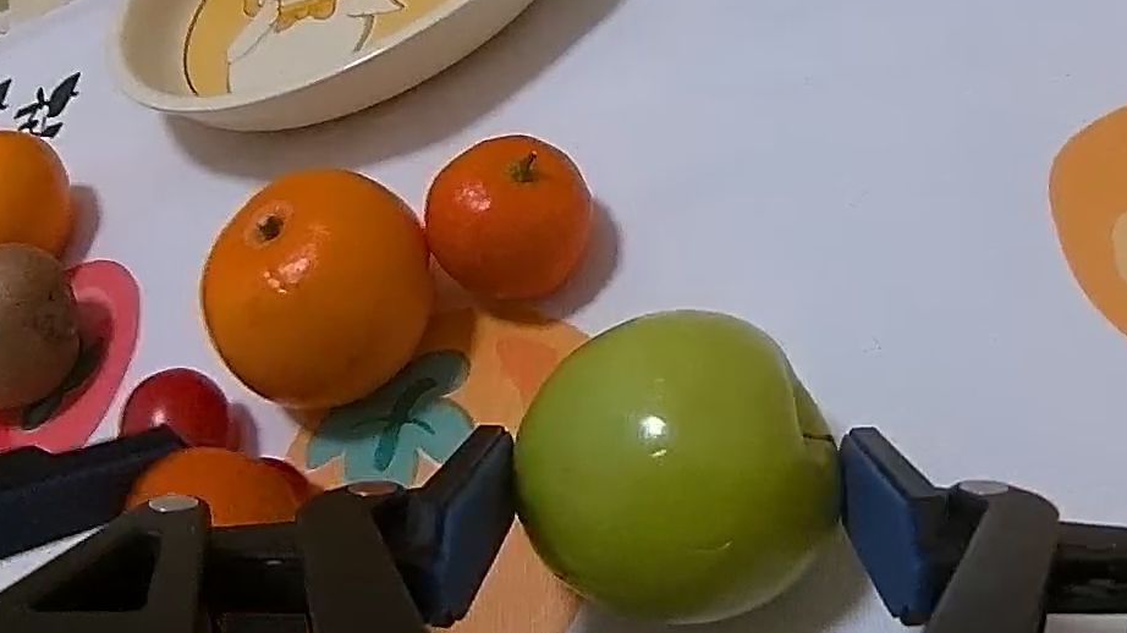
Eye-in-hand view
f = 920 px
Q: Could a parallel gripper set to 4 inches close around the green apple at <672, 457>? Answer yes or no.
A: Yes
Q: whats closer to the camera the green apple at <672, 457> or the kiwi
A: The green apple
